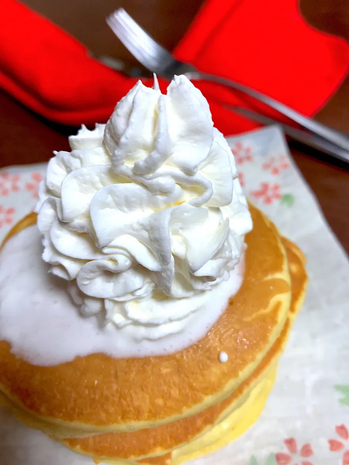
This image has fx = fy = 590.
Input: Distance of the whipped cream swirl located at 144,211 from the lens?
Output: 0.179m
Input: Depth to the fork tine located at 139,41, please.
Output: 0.302m
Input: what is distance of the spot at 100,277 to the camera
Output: 0.182m
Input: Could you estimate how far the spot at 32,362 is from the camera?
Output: 0.194m
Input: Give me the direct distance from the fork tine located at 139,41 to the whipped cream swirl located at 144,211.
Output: 0.153m
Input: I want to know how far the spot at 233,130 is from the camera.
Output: 0.283m
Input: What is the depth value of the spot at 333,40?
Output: 0.307m
